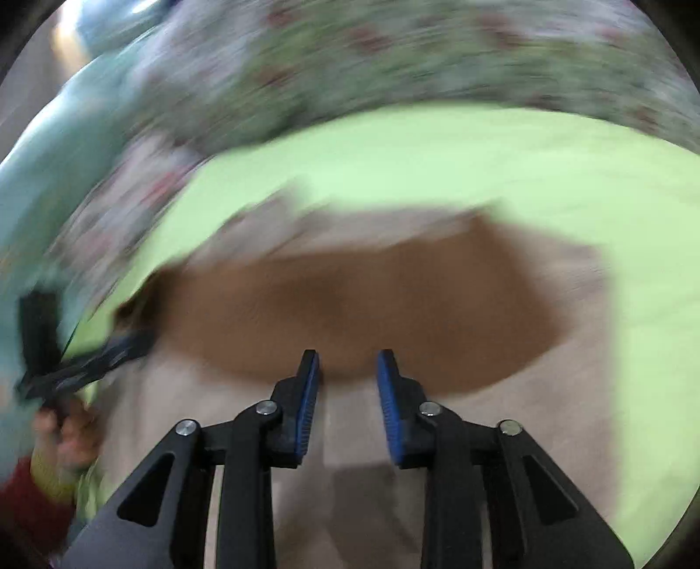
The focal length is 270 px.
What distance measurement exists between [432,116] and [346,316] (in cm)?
23.3

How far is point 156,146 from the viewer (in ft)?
1.38

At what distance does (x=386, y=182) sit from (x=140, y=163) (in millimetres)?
540

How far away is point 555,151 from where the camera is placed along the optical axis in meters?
0.16

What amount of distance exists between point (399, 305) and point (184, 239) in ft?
1.10

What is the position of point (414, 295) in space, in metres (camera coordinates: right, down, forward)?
(0.037, 0.003, 0.143)

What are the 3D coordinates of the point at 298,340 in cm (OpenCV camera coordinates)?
(-2.8, 3.0, 15.5)

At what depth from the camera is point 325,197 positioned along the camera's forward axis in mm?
238

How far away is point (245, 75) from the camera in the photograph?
267mm

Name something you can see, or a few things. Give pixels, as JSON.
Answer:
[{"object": "teal pillow", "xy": [66, 145]}]

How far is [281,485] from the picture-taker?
4.63 inches

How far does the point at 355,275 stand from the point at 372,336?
40 mm

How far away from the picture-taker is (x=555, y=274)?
0.11 m

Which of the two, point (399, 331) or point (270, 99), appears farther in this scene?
point (270, 99)

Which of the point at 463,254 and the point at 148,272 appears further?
the point at 148,272

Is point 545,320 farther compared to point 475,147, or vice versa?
point 475,147

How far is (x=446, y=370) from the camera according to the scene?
12.1 centimetres

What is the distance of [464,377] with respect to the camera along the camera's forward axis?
116 millimetres
